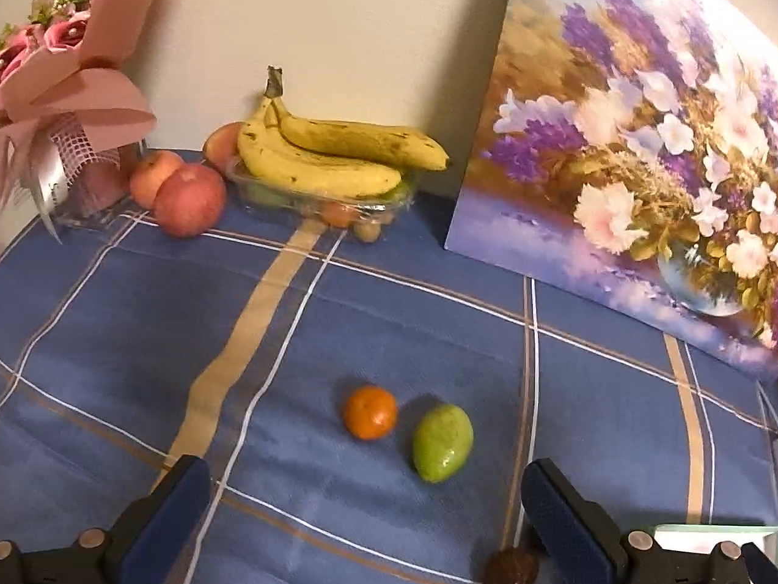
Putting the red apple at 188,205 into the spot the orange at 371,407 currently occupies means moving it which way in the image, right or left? Right
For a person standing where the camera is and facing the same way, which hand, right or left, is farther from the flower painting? Left
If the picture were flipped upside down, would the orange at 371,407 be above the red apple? Yes
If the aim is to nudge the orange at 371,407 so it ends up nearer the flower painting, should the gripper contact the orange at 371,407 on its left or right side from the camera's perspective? Left
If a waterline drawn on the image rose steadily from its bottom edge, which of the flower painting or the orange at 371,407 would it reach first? The orange
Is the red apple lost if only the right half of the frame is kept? Yes
